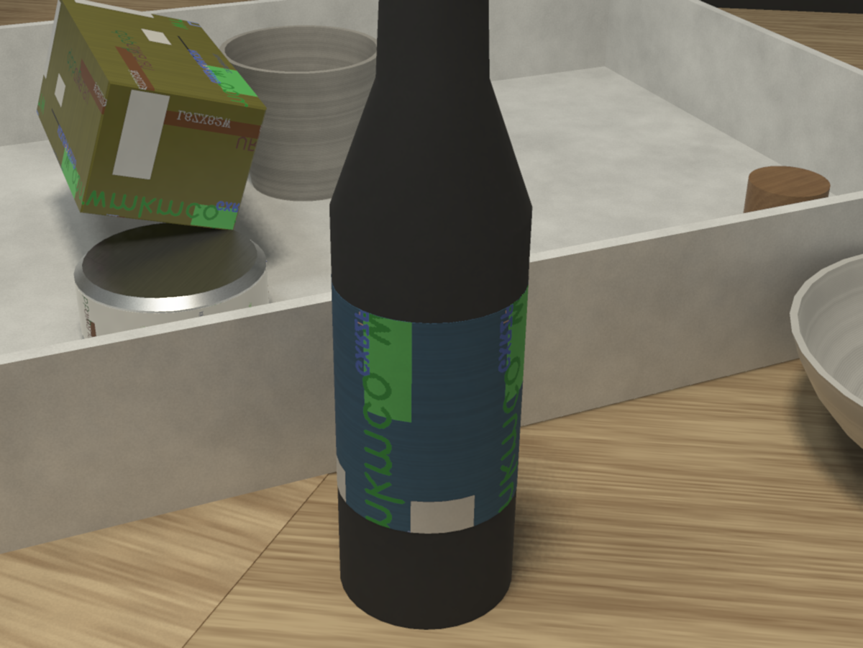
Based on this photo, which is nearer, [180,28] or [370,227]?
[370,227]

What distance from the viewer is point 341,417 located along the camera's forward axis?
0.39 m

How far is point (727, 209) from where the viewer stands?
70.1 centimetres

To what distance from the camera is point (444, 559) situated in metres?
0.40

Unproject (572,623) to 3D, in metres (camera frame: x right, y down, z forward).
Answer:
(0.047, 0.099, 0.415)

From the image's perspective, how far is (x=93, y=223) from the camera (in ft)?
2.21

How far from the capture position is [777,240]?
0.53 metres

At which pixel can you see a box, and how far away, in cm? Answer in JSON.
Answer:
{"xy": [147, 117], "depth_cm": 54.3}

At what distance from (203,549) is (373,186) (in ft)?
0.55

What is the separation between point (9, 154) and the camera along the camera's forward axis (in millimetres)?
760

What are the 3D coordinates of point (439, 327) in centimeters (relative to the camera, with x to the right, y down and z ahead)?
(0.2, 0.1, 35.6)

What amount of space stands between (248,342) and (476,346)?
11.2cm

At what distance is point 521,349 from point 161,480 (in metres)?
0.15

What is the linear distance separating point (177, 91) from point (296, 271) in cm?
12.0

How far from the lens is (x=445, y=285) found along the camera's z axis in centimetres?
35.0

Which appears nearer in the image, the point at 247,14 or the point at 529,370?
the point at 529,370

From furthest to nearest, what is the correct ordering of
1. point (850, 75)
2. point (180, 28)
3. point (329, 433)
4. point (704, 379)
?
point (850, 75), point (180, 28), point (704, 379), point (329, 433)

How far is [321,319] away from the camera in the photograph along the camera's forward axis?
45.1 centimetres
